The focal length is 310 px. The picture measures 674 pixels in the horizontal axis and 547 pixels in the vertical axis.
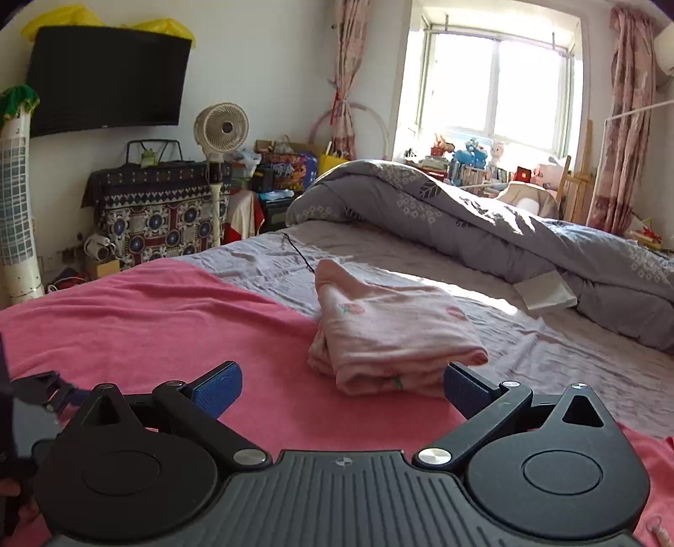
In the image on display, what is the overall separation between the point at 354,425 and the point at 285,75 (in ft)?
8.286

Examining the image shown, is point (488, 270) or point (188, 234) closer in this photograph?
point (488, 270)

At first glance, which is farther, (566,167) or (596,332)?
(566,167)

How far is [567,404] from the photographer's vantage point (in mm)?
66

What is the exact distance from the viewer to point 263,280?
23.64 inches

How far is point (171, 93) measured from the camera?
1.230 metres

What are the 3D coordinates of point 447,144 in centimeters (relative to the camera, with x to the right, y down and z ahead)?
(99.1, -139.3, 268.4)

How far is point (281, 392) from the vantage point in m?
0.330

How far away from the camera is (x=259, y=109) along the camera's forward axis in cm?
194.7

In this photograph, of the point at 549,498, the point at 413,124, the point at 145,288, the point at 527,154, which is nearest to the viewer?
the point at 549,498

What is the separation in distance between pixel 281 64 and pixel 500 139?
205.9 cm

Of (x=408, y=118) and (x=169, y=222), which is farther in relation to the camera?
(x=408, y=118)

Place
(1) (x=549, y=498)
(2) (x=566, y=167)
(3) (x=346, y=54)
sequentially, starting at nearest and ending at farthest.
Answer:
(1) (x=549, y=498) < (2) (x=566, y=167) < (3) (x=346, y=54)

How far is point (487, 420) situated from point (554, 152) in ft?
10.181

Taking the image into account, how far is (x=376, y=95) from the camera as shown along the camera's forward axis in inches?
87.28

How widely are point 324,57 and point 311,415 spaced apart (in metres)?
2.867

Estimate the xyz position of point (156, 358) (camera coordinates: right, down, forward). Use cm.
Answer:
(-23.0, 8.5, 33.1)

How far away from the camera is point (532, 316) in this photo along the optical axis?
2.067 ft

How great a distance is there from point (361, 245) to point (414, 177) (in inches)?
11.54

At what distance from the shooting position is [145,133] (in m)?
1.275

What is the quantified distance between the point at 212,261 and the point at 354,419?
47.8 centimetres

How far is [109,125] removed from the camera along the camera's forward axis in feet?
3.334

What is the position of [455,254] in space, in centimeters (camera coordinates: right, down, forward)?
(33.0, -10.3, 89.5)
